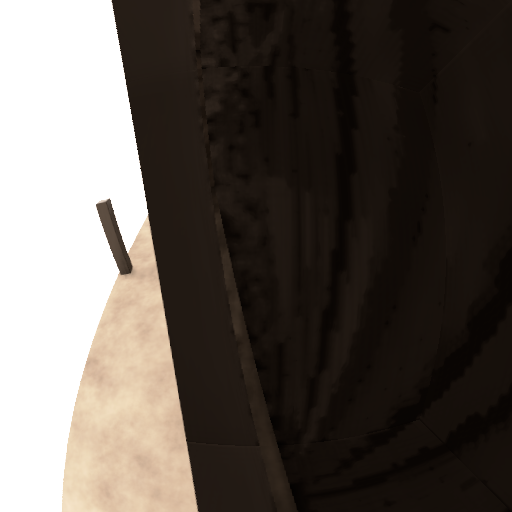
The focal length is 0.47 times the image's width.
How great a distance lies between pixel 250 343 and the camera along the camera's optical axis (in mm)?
1378

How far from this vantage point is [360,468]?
0.437ft

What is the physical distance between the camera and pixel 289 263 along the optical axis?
0.275 meters

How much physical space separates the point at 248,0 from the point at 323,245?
0.344 m

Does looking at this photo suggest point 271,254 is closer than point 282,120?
No

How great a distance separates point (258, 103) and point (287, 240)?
18.6 centimetres

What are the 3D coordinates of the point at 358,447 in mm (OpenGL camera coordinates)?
(83, -154, -139)

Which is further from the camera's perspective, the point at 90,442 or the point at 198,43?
the point at 198,43

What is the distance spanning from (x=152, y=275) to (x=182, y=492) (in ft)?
5.855

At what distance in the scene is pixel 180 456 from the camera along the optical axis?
811 millimetres

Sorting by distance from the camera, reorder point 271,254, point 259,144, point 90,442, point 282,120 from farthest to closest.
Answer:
1. point 90,442
2. point 271,254
3. point 259,144
4. point 282,120

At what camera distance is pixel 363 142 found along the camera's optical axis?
101 mm

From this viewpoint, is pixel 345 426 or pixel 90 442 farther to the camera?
pixel 90 442

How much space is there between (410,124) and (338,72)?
0.201ft

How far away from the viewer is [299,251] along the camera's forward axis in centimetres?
23.3

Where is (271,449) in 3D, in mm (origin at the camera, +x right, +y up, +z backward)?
(70, -873, -846)

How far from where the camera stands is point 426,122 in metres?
0.061

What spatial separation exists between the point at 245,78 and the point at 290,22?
8.59 inches

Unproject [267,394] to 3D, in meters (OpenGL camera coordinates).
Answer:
(0.047, -0.563, -0.872)

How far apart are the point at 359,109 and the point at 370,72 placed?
0.068 feet

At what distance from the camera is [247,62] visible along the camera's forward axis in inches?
11.04

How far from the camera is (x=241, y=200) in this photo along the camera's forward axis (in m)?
0.627

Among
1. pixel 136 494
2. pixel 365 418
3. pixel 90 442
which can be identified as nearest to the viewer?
pixel 365 418
